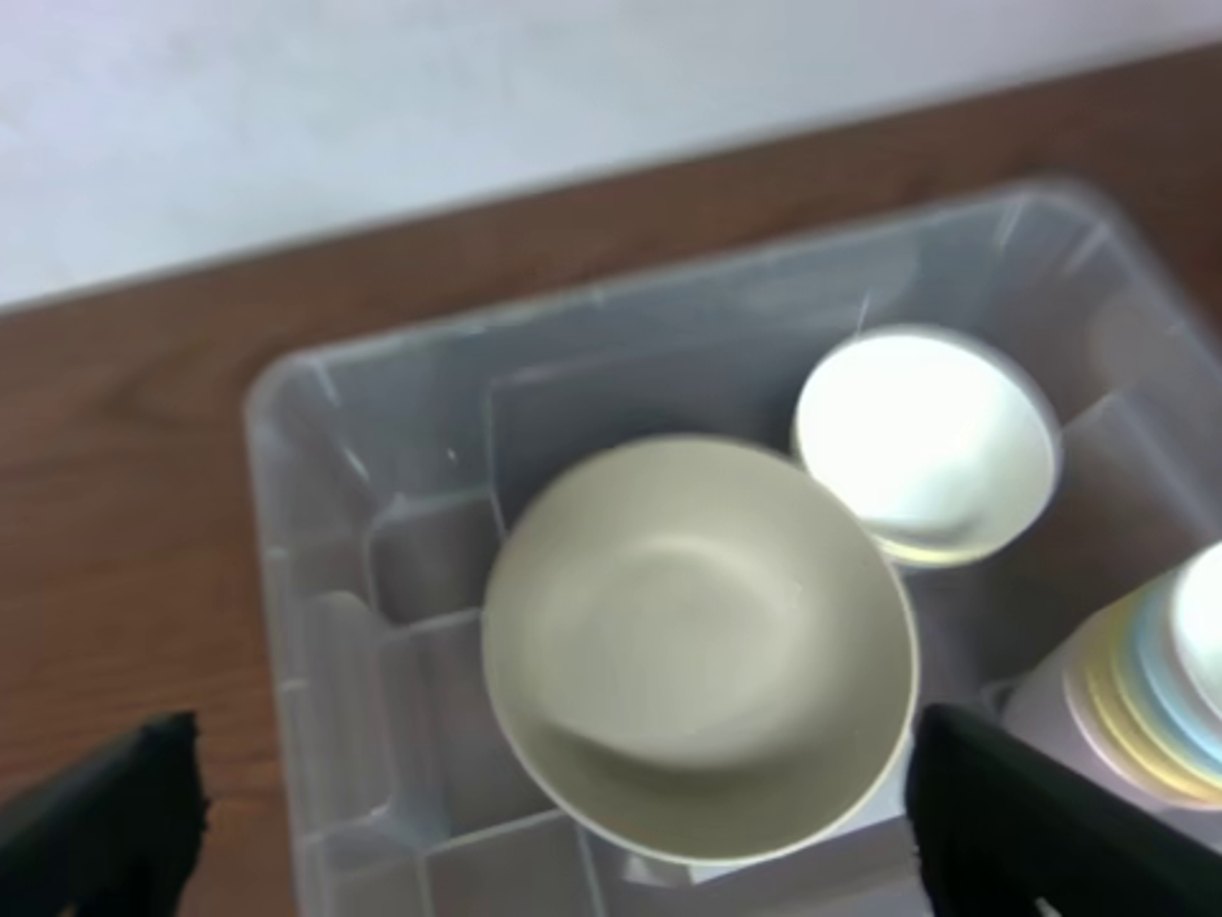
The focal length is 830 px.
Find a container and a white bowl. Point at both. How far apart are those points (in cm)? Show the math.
Container: at (329, 510), depth ≈ 37.9 cm
White bowl: at (920, 436), depth ≈ 40.1 cm
Offset across the image ≈ 28.4 cm
Depth offset = 40.1 - 37.9 = 2.2 cm
Straight-line distance = sqrt(offset across the image^2 + depth offset^2) = sqrt(28.4^2 + 2.2^2) = 28.5 cm
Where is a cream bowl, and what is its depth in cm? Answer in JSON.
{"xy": [698, 635], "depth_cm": 36.7}
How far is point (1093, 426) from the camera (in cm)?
39.0
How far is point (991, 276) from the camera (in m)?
0.405
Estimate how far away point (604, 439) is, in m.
0.437
